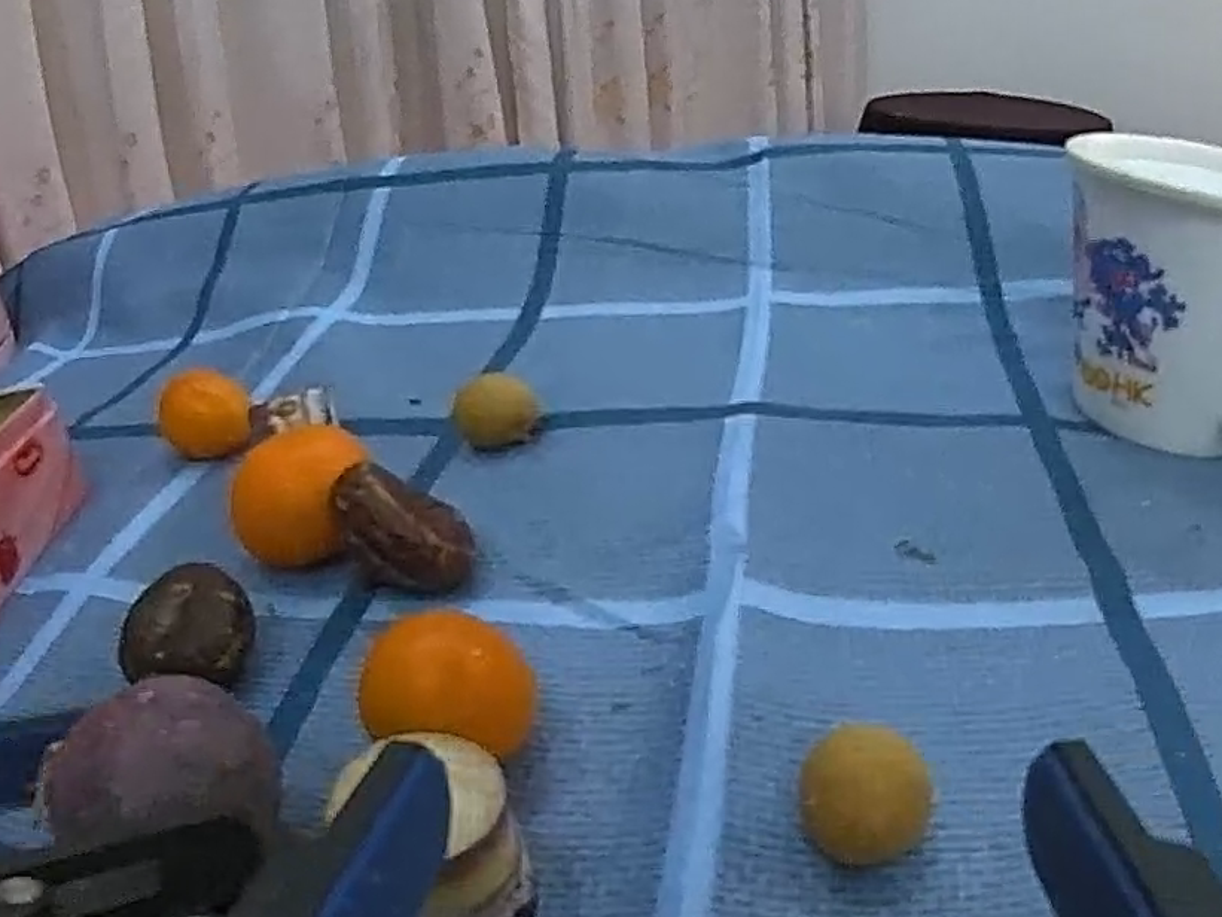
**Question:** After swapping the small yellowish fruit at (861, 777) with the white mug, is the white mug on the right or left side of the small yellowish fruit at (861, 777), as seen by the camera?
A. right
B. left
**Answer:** B

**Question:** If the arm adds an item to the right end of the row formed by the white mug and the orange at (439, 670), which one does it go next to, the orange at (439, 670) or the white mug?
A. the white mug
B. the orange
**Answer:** A

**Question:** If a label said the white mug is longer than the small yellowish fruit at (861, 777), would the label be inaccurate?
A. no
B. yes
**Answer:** A

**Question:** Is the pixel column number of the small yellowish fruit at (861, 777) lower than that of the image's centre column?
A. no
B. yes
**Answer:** A

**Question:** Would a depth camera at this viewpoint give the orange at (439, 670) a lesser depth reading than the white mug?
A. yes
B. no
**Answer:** A

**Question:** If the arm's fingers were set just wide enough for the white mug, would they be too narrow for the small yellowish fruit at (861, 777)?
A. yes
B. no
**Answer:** B

